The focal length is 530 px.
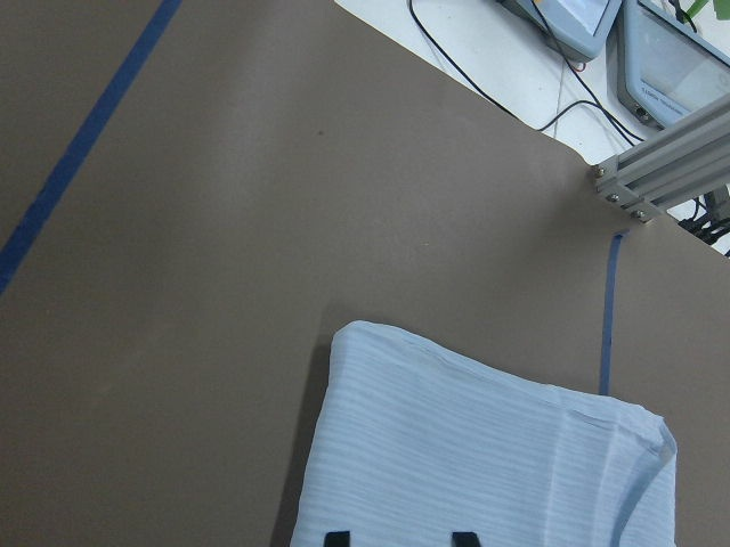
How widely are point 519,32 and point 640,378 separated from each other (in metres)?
0.471

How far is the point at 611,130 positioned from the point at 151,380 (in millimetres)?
673

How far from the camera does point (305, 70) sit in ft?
1.230

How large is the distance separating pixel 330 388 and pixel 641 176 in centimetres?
32.5

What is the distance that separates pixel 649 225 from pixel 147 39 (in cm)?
45.3

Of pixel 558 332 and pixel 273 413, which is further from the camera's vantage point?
pixel 558 332

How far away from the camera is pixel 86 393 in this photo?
25.6 cm

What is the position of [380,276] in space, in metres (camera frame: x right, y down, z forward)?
(0.010, 0.000, 0.352)

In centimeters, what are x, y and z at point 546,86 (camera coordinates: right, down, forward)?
(23.1, -24.4, 67.7)

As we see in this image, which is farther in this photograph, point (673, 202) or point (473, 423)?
point (673, 202)

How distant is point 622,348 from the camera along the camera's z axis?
43.9 centimetres

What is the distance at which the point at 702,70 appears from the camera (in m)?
0.823

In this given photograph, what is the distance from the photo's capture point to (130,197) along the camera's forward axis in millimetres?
293

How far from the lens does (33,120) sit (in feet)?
0.925

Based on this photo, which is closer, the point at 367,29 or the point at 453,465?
the point at 453,465

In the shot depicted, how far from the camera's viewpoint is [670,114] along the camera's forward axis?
29.04 inches

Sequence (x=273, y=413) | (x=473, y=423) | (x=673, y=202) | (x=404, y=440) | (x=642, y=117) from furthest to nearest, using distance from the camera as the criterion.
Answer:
1. (x=642, y=117)
2. (x=673, y=202)
3. (x=473, y=423)
4. (x=404, y=440)
5. (x=273, y=413)

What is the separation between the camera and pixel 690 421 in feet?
1.481

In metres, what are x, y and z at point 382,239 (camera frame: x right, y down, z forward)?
(0.012, -0.025, 0.362)

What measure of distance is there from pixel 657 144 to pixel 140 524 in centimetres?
45.3

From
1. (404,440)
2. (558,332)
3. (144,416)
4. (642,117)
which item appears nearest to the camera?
(144,416)

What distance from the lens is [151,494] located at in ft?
0.837

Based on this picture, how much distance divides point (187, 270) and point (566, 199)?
12.83 inches
